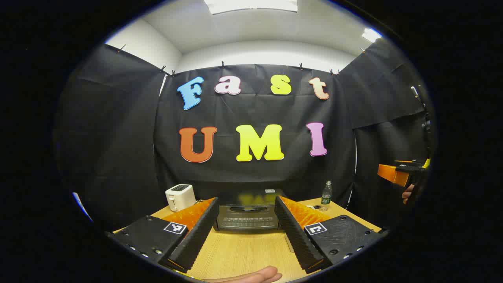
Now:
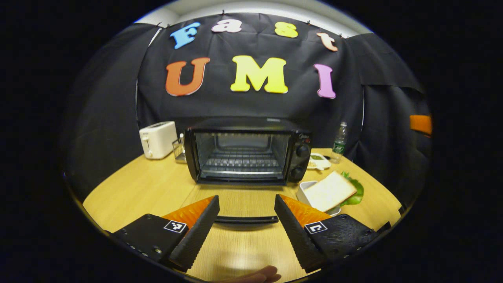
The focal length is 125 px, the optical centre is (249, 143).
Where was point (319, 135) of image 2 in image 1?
[313, 188]
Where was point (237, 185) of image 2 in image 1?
[245, 236]
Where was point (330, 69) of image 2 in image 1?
[321, 125]
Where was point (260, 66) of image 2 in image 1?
[259, 135]
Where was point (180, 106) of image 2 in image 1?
[195, 171]
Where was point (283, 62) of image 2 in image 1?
[279, 127]
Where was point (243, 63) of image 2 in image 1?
[245, 133]
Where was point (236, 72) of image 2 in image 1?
[240, 143]
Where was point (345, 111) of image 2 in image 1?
[336, 162]
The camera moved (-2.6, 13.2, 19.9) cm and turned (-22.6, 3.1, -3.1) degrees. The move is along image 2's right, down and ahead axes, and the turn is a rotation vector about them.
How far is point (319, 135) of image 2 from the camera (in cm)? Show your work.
Match in image 1: (313, 188)
Lens distortion: too large to triangulate
Depth ~ 77.1 cm
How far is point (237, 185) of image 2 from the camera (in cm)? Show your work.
Match in image 1: (245, 236)
Lens distortion: too large to triangulate
Depth ~ 36.2 cm
